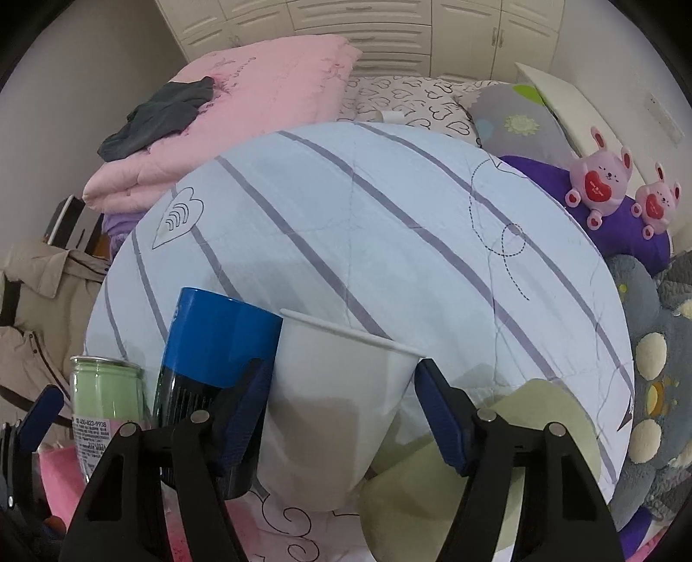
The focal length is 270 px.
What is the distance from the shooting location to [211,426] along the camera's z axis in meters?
0.069

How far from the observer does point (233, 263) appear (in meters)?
0.185

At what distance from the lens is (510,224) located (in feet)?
0.540

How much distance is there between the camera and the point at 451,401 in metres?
0.081

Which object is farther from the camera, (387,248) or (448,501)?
(387,248)

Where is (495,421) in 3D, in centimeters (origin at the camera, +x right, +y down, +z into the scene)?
(5.0, 4.0, 6.8)

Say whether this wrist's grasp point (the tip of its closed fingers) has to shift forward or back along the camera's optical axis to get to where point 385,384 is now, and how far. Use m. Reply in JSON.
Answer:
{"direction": "back", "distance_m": 0.031}

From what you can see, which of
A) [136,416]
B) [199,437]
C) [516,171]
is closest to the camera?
[199,437]

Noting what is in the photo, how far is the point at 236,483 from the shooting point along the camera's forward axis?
10.0cm

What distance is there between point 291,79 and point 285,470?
0.898m

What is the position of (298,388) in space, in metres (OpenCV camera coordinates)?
(-0.017, 0.037, 0.101)

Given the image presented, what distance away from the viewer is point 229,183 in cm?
21.3

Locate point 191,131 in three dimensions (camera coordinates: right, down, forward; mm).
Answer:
(-407, -449, 538)

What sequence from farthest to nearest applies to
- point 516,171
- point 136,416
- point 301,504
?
point 516,171, point 136,416, point 301,504

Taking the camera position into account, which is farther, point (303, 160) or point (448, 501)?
point (303, 160)

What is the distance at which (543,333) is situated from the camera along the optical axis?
13.7 centimetres

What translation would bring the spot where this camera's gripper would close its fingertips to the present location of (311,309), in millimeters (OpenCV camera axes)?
(-19, -28, 37)

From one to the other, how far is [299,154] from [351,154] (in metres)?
0.047

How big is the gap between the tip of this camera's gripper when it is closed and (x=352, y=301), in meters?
0.048

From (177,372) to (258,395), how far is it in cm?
4.4

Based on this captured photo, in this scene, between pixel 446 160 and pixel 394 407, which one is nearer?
pixel 394 407

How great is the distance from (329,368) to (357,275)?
3.29 inches

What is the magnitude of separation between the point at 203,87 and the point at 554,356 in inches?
40.50

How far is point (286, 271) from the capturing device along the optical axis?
0.580 ft

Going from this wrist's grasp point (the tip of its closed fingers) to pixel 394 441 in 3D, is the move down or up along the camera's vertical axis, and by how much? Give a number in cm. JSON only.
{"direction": "down", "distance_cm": 4.6}

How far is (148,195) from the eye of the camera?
0.615 m

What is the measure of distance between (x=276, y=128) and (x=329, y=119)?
6.92 inches
